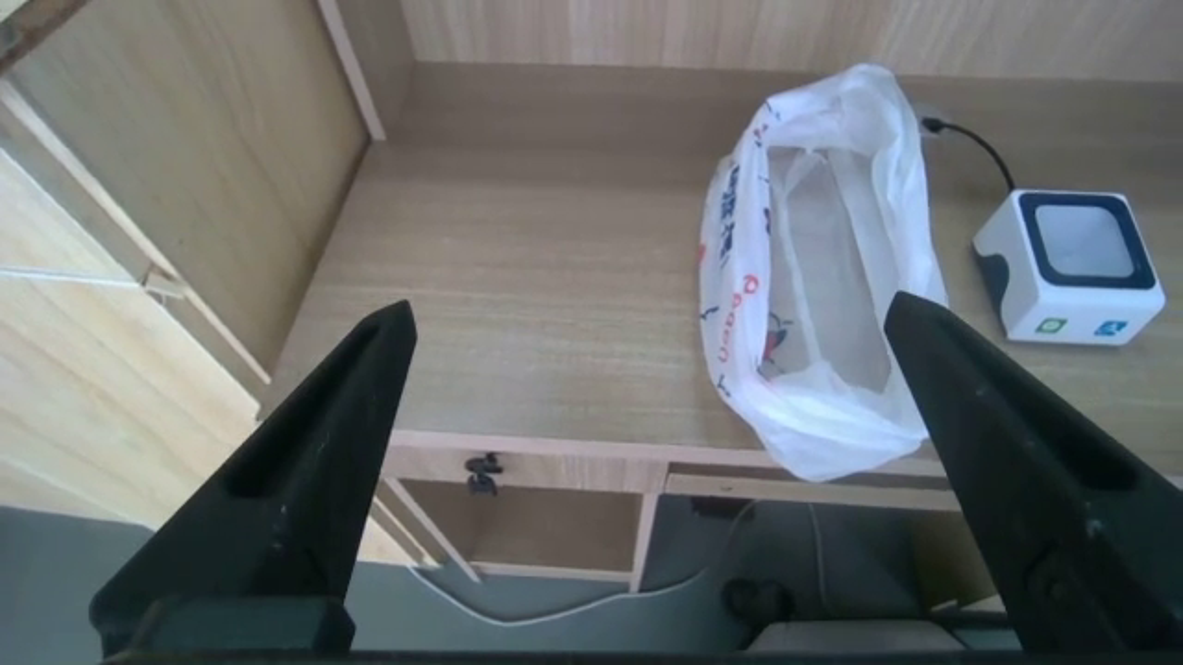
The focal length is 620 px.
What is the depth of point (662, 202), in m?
0.587
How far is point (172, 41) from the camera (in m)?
0.390
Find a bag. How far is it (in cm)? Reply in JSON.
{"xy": [816, 246], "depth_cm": 55.0}
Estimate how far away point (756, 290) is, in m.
0.408
